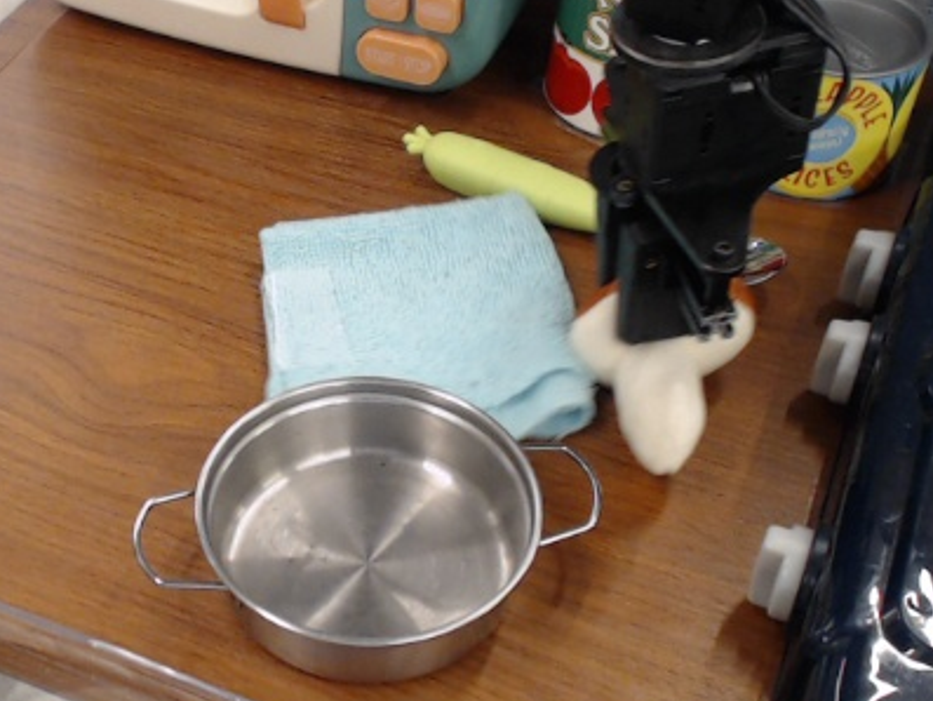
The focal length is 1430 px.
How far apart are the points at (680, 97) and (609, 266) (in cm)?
8.4
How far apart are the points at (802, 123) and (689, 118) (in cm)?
3.3
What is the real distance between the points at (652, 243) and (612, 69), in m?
0.07
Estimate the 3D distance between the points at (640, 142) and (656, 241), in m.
0.03
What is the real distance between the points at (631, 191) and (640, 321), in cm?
4.1
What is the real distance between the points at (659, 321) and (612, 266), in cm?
2.9
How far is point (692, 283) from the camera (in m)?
0.40
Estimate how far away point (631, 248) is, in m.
0.41
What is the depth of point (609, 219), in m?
0.44
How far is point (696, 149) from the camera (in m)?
0.39
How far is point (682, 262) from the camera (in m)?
0.41
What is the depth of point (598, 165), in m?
0.44
